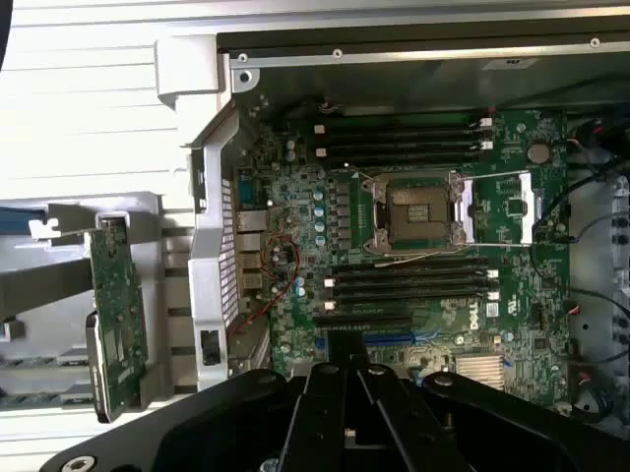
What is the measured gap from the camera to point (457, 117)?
350 millimetres

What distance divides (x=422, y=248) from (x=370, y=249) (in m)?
0.048

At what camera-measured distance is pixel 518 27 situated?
0.667 ft

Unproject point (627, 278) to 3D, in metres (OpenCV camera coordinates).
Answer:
(0.296, 0.036, 0.361)

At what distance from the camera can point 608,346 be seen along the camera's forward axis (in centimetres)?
37.6

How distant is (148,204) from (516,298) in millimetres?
360

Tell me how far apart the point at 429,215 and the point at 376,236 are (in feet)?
0.172

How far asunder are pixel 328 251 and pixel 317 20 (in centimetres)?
21.9

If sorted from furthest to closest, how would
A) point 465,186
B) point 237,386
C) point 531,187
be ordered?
point 465,186 → point 531,187 → point 237,386

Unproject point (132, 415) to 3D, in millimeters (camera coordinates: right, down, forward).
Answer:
(-180, 174, 381)

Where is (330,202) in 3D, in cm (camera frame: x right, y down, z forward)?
(1.5, -3.5, 35.4)

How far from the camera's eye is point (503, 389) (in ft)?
1.175

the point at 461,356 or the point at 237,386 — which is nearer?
the point at 237,386

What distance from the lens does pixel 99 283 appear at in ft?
0.973

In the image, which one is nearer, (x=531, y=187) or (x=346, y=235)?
(x=531, y=187)

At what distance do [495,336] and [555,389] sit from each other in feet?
0.261

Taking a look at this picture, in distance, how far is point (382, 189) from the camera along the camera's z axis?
1.150 feet

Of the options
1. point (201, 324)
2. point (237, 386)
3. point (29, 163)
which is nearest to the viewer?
point (237, 386)

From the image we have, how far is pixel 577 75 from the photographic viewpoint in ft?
0.886

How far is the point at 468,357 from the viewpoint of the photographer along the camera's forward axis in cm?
35.7

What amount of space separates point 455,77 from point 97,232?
288 millimetres

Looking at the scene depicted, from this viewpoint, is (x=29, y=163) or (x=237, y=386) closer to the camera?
(x=237, y=386)

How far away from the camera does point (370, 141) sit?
0.351 m
